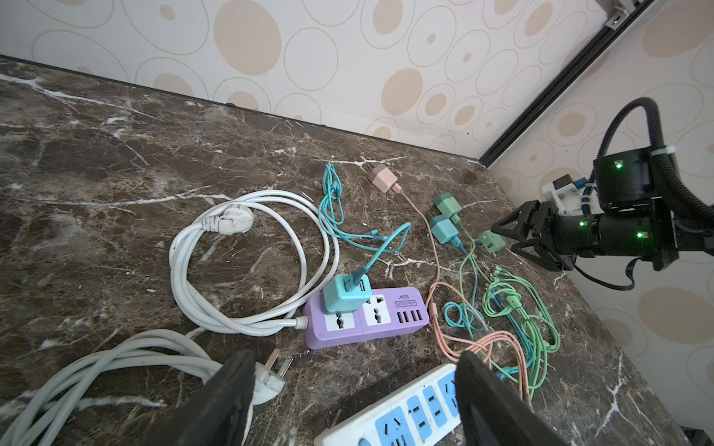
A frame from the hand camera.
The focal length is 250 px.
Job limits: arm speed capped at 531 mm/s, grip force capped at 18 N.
Question: Distance, please: fingertips to the teal plug at pixel [346, 294].
Answer: 15.2 centimetres

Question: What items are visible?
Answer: There are a purple power strip, a white-and-blue power strip, white cords, several small charger cubes with colored cables, and a black robot arm.

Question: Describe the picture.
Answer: Two power strips, white cords and colorful chargers with cables lie on a dark marbled surface, with a black robot arm reaching in from the right and dark gripper fingers at the bottom edge.

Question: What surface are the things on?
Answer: They are on a dark brown marble-patterned surface with white veins.

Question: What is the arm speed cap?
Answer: 531 mm/s

